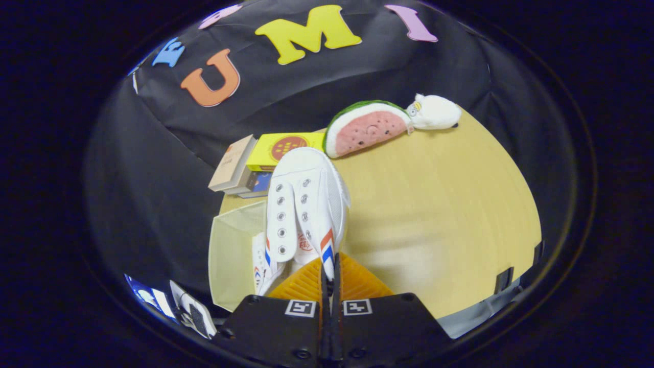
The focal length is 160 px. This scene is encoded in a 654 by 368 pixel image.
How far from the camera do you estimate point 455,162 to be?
29.4 cm

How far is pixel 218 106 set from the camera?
0.50 m

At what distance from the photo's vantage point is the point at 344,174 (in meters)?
0.39

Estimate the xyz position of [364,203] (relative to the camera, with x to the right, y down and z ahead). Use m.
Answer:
(0.064, 0.036, 0.320)

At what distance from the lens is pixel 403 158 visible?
0.35 meters

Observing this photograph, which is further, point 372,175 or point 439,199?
point 372,175

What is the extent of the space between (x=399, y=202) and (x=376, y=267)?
0.14 metres

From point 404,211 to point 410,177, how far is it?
90mm

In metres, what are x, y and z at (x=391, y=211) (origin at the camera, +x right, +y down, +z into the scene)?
(0.111, 0.050, 0.289)

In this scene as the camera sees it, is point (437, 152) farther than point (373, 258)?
Yes

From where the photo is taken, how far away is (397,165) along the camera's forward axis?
34.7cm

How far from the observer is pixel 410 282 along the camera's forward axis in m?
0.20

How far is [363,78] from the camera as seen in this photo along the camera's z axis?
1.620 ft

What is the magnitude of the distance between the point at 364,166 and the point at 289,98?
45.9 cm

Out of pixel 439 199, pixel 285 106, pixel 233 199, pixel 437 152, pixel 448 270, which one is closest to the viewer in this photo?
pixel 448 270

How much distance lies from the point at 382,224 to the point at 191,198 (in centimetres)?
81.3

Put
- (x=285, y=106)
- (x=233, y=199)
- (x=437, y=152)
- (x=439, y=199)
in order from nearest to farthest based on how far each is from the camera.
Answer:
(x=439, y=199) < (x=437, y=152) < (x=233, y=199) < (x=285, y=106)

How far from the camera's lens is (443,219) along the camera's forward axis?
23.9 centimetres

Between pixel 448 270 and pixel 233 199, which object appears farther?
pixel 233 199

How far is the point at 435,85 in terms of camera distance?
1.431 feet

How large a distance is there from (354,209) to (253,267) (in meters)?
0.28

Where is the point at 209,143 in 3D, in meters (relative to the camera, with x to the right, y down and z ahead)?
(-0.621, -0.256, 0.637)

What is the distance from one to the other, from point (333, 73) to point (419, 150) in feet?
1.50
